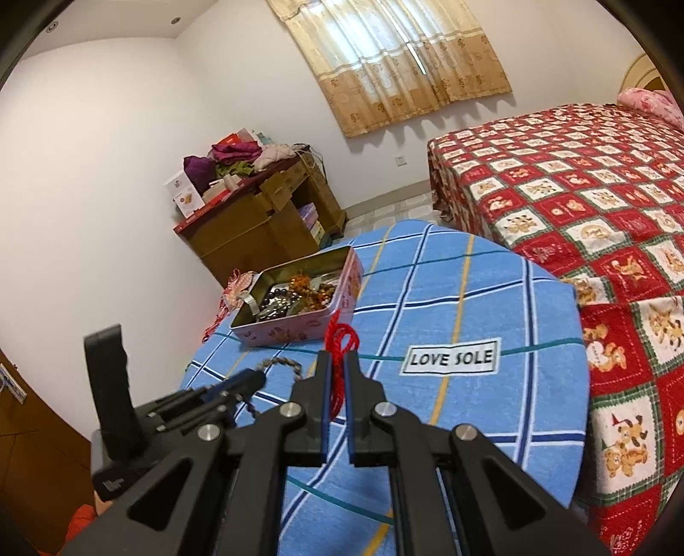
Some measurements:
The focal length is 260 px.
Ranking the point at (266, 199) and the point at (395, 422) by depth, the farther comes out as the point at (266, 199).
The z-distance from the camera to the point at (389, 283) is 36 centimeters.
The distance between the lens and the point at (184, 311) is 128 centimeters.
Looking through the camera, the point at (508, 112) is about 142 centimeters away.
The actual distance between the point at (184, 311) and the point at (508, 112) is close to 279 centimeters.
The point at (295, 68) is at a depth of 154 centimeters.
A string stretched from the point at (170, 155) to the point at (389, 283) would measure 177 centimeters.
